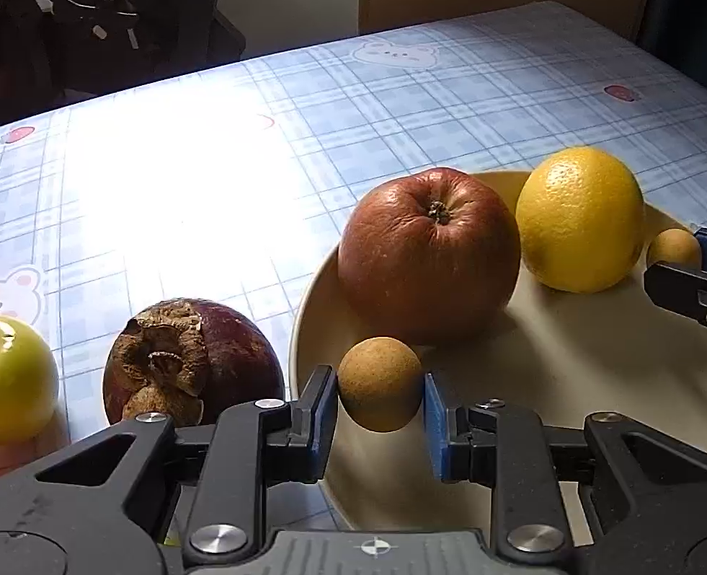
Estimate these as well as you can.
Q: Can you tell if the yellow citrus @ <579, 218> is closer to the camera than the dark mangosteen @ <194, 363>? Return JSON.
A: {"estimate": false}
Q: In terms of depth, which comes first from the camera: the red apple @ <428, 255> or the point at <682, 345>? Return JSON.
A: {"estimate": "red apple @ <428, 255>"}
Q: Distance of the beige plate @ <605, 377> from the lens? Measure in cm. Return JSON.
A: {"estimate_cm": 19.1}
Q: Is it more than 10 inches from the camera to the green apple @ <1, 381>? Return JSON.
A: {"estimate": false}
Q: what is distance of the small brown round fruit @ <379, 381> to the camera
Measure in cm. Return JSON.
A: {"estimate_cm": 14.5}
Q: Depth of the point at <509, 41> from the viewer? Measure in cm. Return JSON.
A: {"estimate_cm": 40.5}
